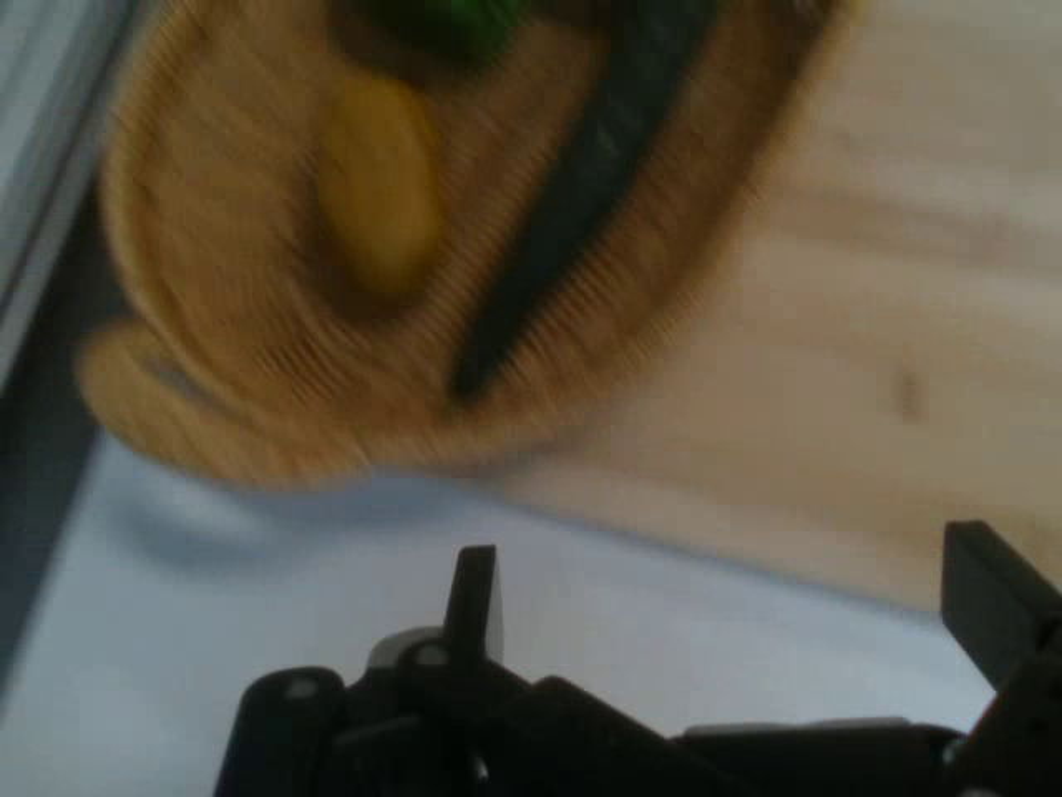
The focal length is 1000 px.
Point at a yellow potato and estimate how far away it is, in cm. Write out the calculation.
Pixel: (377, 178)
Endpoints: (317, 186), (437, 174)
Span in the image = sqrt((437 - 317)^2 + (186 - 174)^2) = 121 px
Actual span: about 5.1 cm
Depth = focal length * actual span / span in the image = 1000 * 5.1 / 121 = 42.1 cm
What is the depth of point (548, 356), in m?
0.43
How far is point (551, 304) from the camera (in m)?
0.43
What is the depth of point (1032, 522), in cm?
39.1
